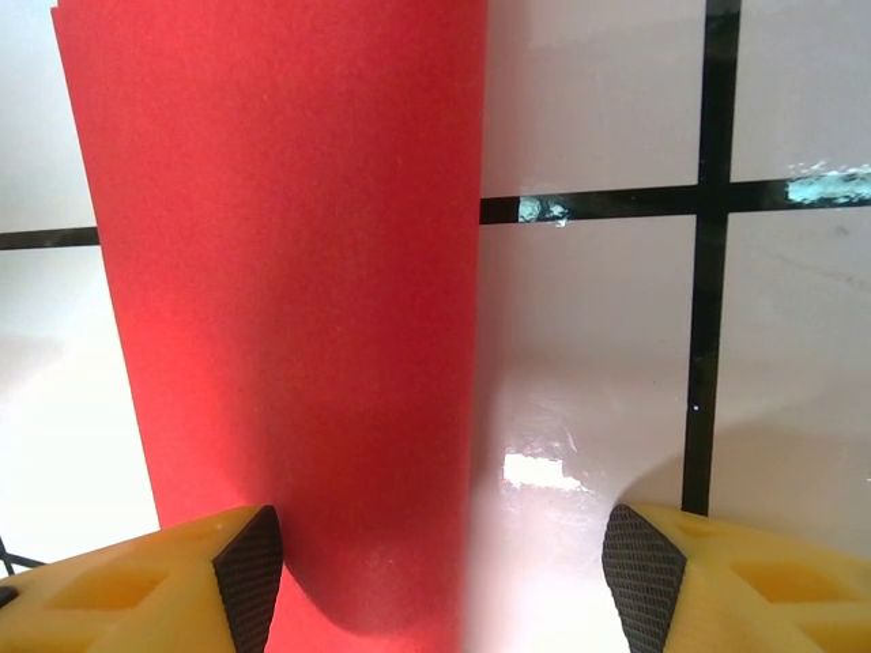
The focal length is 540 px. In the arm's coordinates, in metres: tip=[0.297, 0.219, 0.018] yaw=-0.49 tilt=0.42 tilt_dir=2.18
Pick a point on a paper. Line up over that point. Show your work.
Paper: pixel (286, 272)
Spot straight below the gripper: (456, 514)
Offset right in the image ~ -0.026 m
Offset up in the image ~ 0.045 m
Image right, in the arm's axes = (cos(yaw), sin(yaw)) = (cos(-0.49), sin(-0.49)) = (0.882, -0.471)
Image up, in the arm's axes = (-sin(yaw), cos(yaw)) = (0.471, 0.882)
Move = offset right * image right + offset up * image up = -0.026 * (0.882, -0.471) + 0.045 * (0.471, 0.882) = (-0.002, 0.052) m
New position = tip + move = (0.297, 0.219) + (-0.002, 0.052) = (0.295, 0.271) m
Length of the move = sqrt((-0.002)**2 + 0.052**2) = 0.052 m
Lined up already (within 0.02 m)? 0.052 >= 0.02, so no
